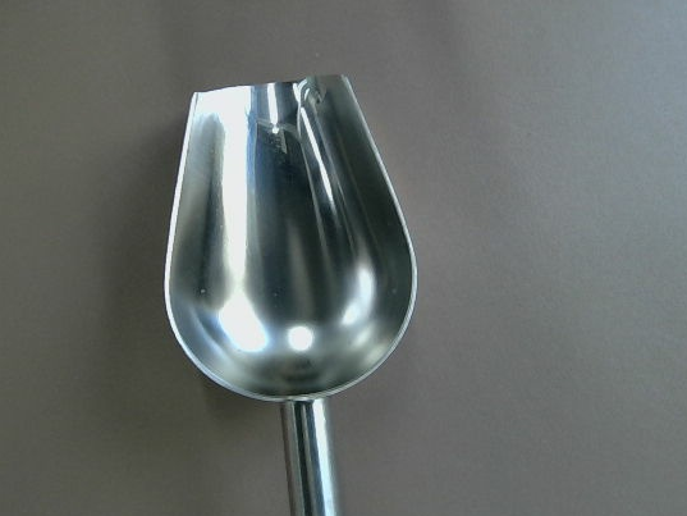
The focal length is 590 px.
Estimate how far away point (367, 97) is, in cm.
27.9
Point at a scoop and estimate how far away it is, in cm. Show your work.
Pixel: (292, 266)
Endpoints: (168, 309), (411, 309)
Apparent span = 411 - 168 = 243 px
True span ~ 9.3 cm
Distance from the camera = focal length * true span / apparent span = 590 * 9.3 / 243 = 22.6 cm
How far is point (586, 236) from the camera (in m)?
0.26
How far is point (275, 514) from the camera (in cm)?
25.4
